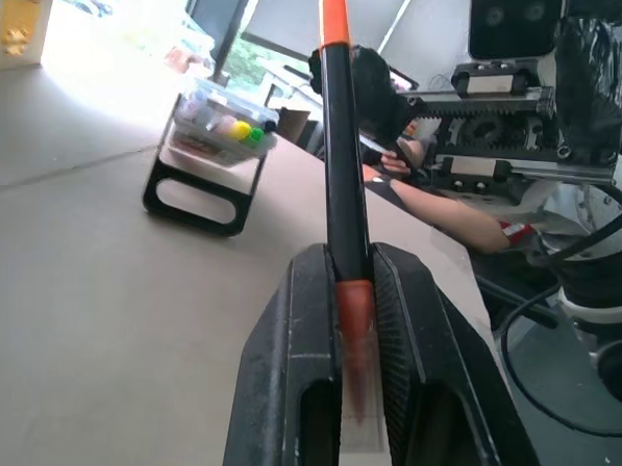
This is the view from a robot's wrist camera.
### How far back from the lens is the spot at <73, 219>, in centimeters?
24.6 centimeters

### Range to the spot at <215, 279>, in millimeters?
267 millimeters

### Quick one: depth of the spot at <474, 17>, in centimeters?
16.7 centimeters

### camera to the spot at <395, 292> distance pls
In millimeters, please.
73 millimeters

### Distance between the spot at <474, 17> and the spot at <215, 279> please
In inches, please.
7.9 inches

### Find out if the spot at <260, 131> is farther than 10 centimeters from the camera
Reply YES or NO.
YES

